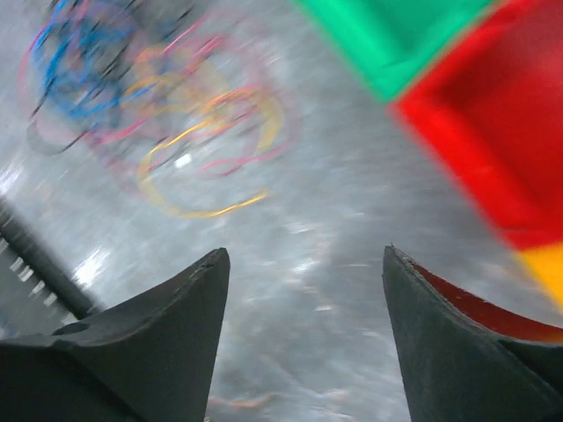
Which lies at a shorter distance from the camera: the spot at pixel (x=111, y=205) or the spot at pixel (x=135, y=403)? the spot at pixel (x=135, y=403)
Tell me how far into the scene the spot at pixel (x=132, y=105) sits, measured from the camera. around 0.304 metres
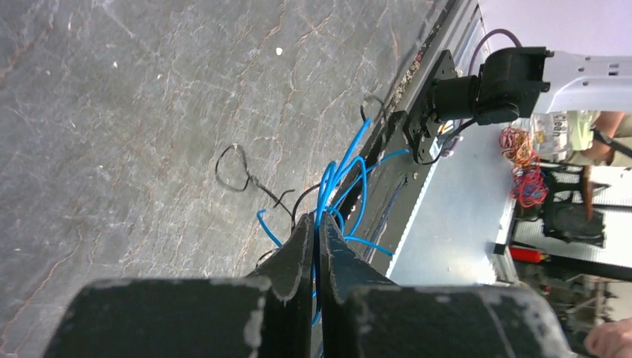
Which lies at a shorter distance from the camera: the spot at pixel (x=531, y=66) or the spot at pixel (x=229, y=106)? the spot at pixel (x=229, y=106)
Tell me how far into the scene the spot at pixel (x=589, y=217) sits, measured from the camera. around 3.299 metres
